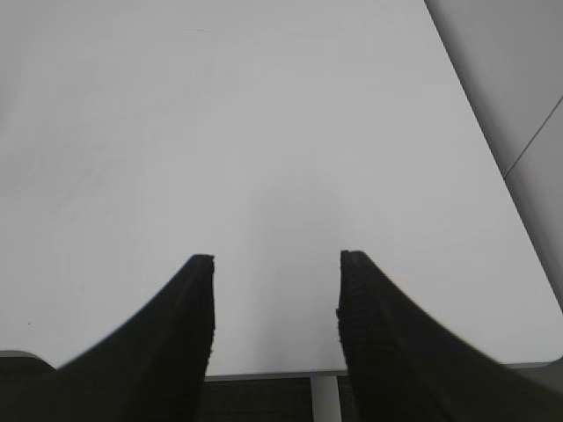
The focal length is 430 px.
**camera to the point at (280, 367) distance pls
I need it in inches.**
roughly 13.1in

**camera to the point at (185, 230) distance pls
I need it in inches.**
roughly 15.6in

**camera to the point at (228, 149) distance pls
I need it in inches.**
roughly 18.0in

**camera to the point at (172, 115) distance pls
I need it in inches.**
roughly 18.9in

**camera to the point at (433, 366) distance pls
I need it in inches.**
roughly 2.7in

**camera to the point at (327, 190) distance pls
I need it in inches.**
roughly 17.1in

